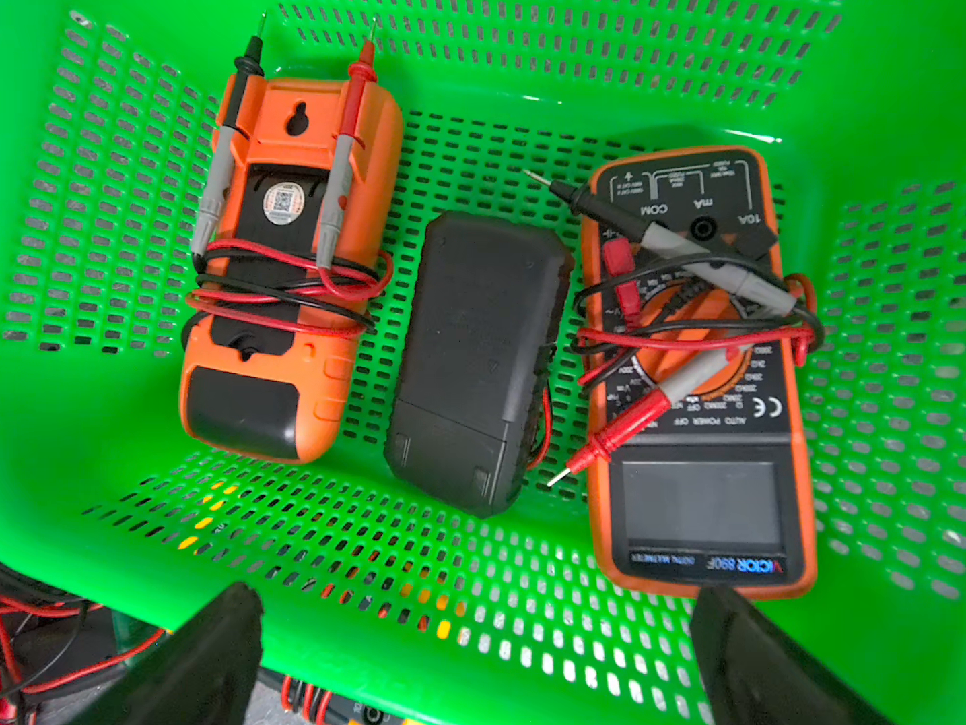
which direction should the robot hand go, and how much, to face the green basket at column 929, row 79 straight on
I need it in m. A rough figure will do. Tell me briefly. Jog 0.16 m to the right and 0.09 m up.
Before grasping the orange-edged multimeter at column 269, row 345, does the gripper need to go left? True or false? true
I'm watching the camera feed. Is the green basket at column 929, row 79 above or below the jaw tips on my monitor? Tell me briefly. In the photo, the green basket at column 929, row 79 is above the jaw tips.
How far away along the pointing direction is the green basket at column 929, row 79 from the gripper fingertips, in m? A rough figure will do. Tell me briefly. Something like 0.12 m.
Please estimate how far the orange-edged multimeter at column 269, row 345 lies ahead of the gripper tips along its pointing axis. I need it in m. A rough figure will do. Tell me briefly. 0.11 m or so.
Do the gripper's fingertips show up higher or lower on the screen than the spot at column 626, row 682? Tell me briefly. The gripper's fingertips are higher in the camera image.
